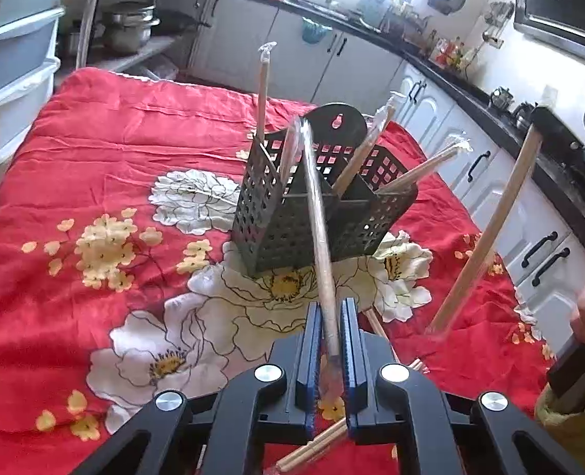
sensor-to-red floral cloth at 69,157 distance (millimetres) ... 327
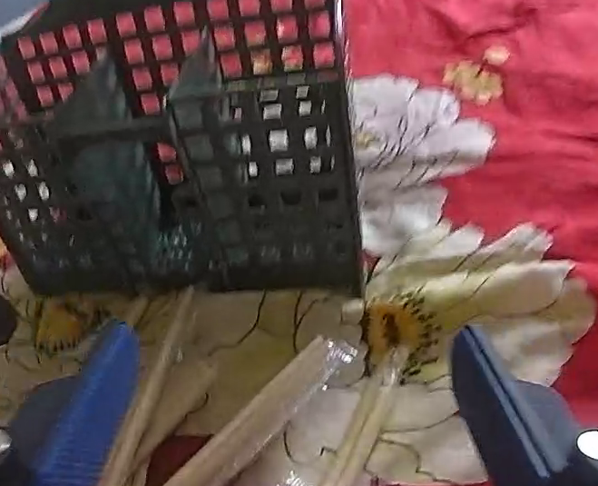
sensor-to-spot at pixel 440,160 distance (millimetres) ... 290
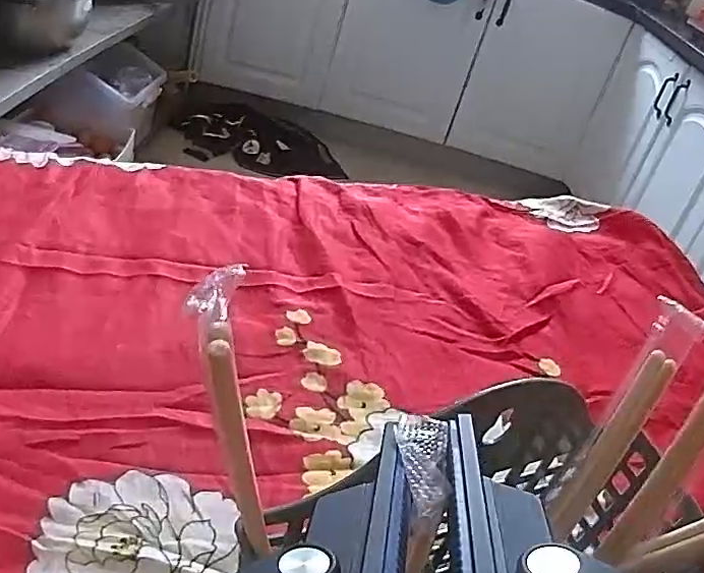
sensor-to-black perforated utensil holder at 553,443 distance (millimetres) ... 217
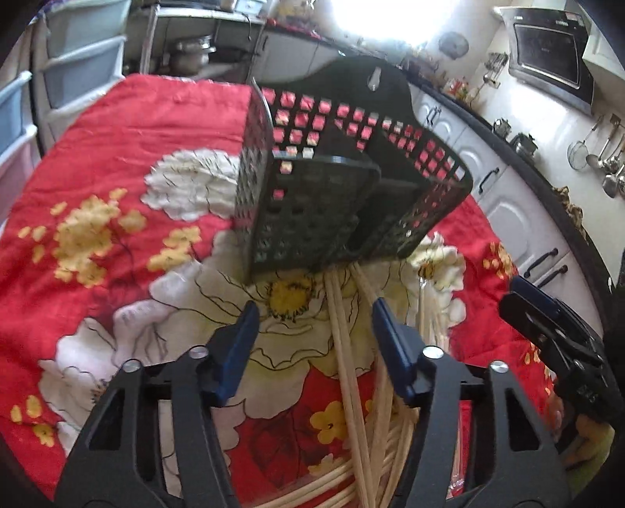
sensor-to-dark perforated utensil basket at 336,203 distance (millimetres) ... 136
